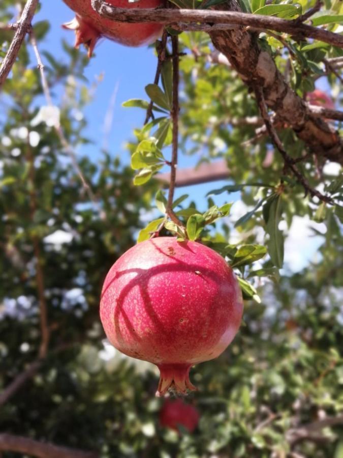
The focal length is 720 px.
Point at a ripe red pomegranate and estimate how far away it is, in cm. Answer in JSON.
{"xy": [172, 307], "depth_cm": 41.6}
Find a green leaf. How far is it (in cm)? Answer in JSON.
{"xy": [275, 232], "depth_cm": 51.7}
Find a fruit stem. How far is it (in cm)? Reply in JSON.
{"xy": [175, 131], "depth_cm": 49.5}
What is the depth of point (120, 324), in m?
0.431
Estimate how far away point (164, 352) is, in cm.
42.3
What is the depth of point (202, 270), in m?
0.427
